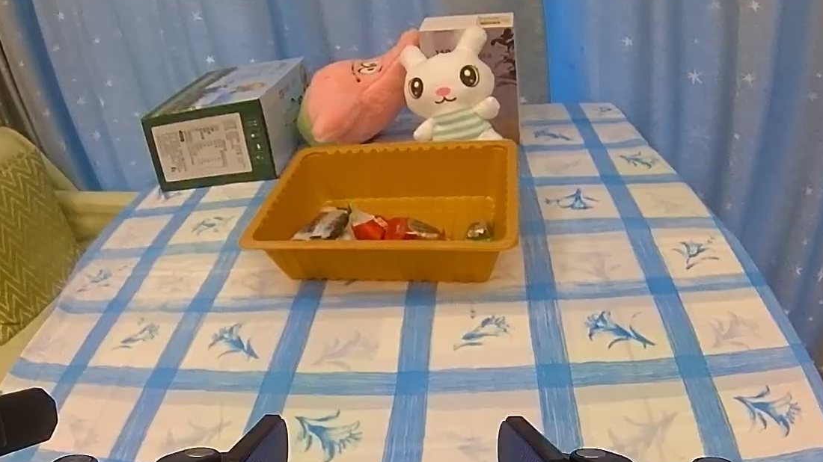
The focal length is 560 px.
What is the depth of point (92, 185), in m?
1.532
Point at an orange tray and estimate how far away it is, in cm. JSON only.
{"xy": [387, 263], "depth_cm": 55.7}
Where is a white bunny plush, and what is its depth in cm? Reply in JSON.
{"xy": [455, 91], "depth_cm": 70.6}
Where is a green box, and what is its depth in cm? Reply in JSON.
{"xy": [223, 136], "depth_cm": 78.9}
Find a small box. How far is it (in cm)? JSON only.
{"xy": [500, 50], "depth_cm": 73.0}
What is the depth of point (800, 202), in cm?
90.5
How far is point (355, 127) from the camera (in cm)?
82.3
